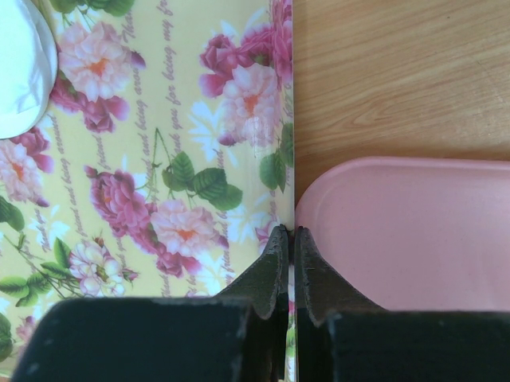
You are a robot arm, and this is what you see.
**Question:** Which side of the floral tray at pixel column 124, row 203 would you tap to send it away from the middle of the picture, right or left?
**Answer:** Right.

**Question:** Should a hand pushing the dough at pixel column 5, row 56 toward the gripper rest on its left side, camera's view?
**Answer:** Yes.

